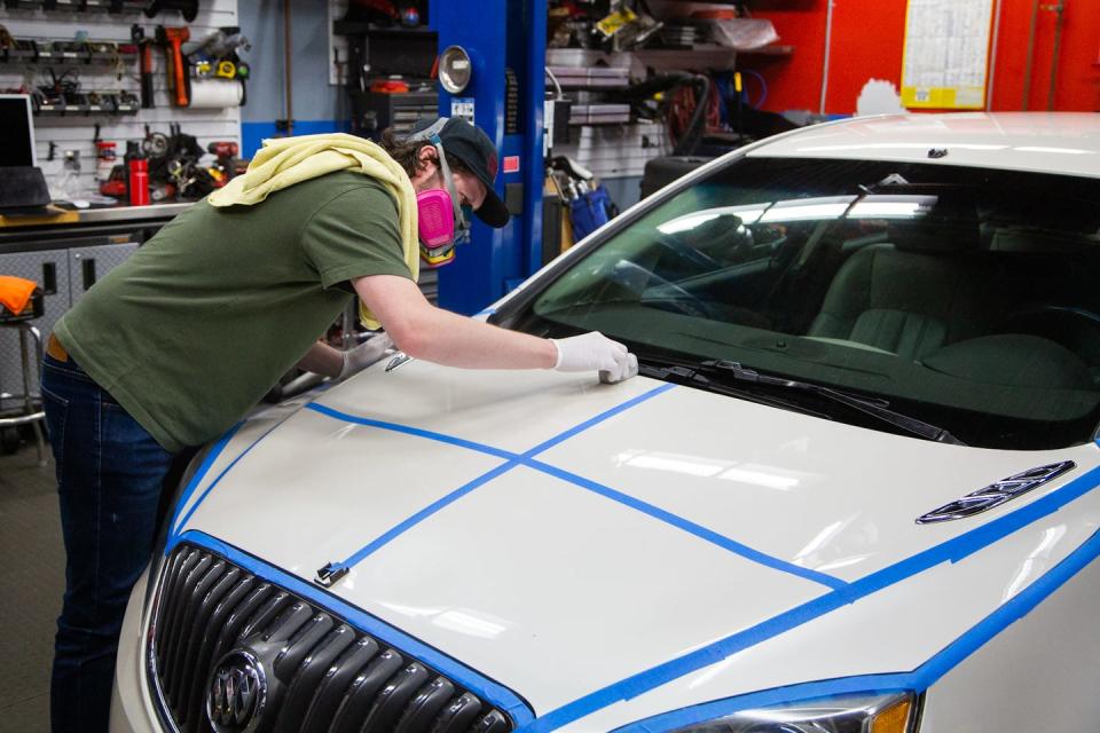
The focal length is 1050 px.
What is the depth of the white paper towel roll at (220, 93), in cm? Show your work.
Endpoints: (189, 93), (244, 93)
Real span ≈ 30.6 cm
Apparent span = 244 - 189 = 55 px
Distance = focal length · real span / apparent span = 1050 · 30.6 / 55 = 584.2 cm
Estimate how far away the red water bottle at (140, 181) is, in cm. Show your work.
Endpoints: (138, 157), (140, 205)
Real span ≈ 23.9 cm
Apparent span = √((140 - 138)² + (205 - 157)²) = 48 px
Distance = focal length · real span / apparent span = 1050 · 23.9 / 48 = 522.8 cm
